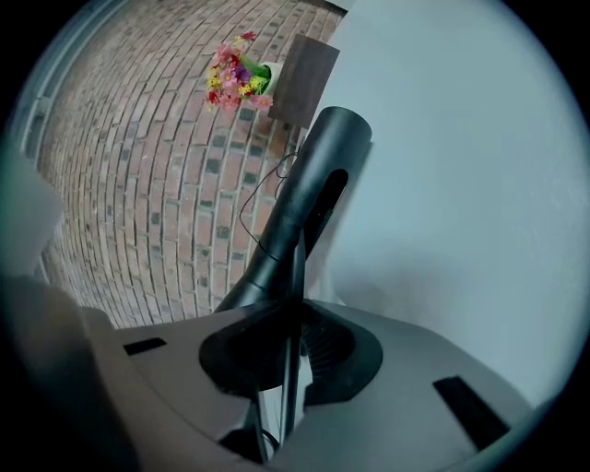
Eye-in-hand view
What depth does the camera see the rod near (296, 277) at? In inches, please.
4.2 in.
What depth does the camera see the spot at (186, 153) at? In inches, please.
12.4 in.
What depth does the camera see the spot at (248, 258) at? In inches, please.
17.3 in.
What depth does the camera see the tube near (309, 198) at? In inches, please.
4.1 in.
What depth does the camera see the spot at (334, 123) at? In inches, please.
3.0 in.
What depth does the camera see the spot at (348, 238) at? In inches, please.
4.3 in.
